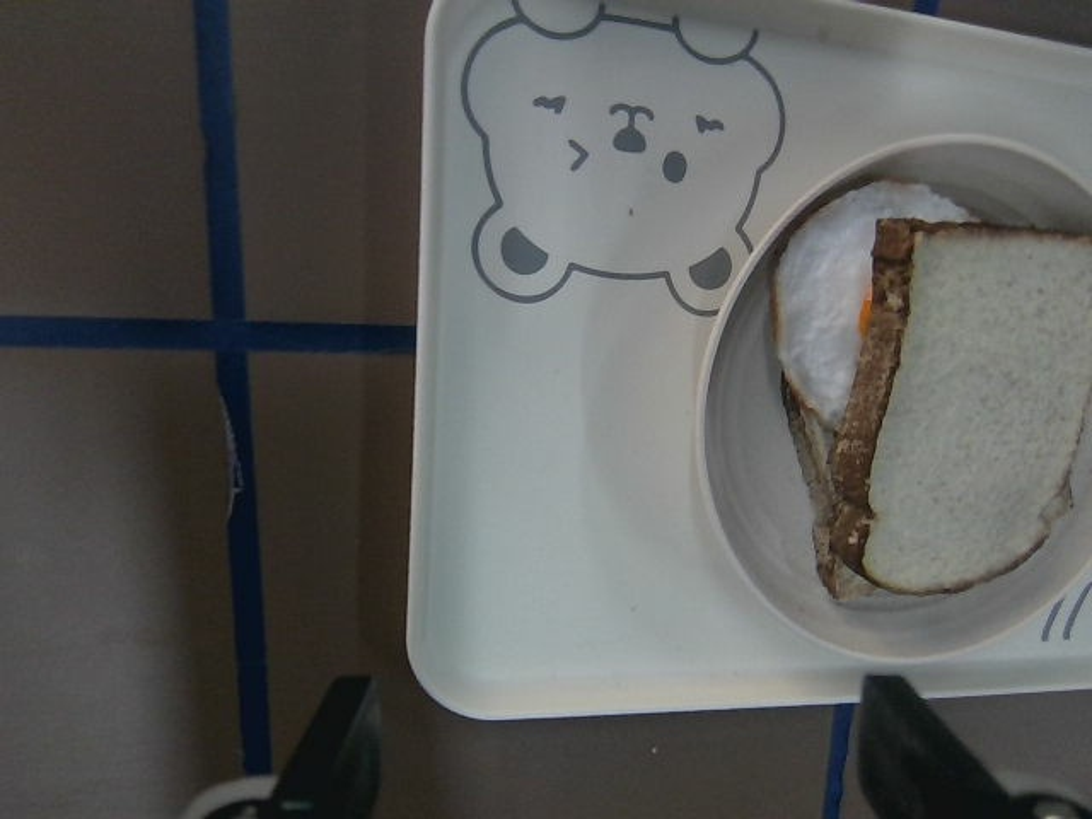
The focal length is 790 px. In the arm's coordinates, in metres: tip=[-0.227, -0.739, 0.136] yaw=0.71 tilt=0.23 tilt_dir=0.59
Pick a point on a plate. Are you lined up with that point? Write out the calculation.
Plate: pixel (1002, 180)
Where the gripper would land: (507, 524)
Gap right in the image ≈ 0.173 m
Gap up in the image ≈ 0.117 m
Image right, in the arm's axes = (cos(yaw), sin(yaw)) = (cos(0.71), sin(0.71)) = (0.758, 0.652)
Image up, in the arm's axes = (-sin(yaw), cos(yaw)) = (-0.652, 0.758)
Move = gap right × image right + gap up × image up = 0.173 × (0.758, 0.652) + 0.117 × (-0.652, 0.758) = (0.055, 0.201) m
Goal = tip + move = (-0.227, -0.739) + (0.055, 0.201) = (-0.172, -0.538) m
Length of the move = √(0.055² + 0.201²) = 0.208 m
Lined up (within 0.02 m)? 0.208 ≥ 0.02, so no
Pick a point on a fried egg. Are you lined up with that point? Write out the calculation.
Fried egg: pixel (824, 268)
Where the gripper would land: (507, 524)
Gap right in the image ≈ 0.104 m
Gap up in the image ≈ 0.087 m
Image right, in the arm's axes = (cos(yaw), sin(yaw)) = (cos(0.71), sin(0.71)) = (0.758, 0.652)
Image up, in the arm's axes = (-sin(yaw), cos(yaw)) = (-0.652, 0.758)
Move = gap right × image right + gap up × image up = 0.104 × (0.758, 0.652) + 0.087 × (-0.652, 0.758) = (0.022, 0.134) m
Goal = tip + move = (-0.227, -0.739) + (0.022, 0.134) = (-0.205, -0.605) m
Length of the move = √(0.022² + 0.134²) = 0.136 m
Lined up (within 0.02 m)? 0.136 ≥ 0.02, so no
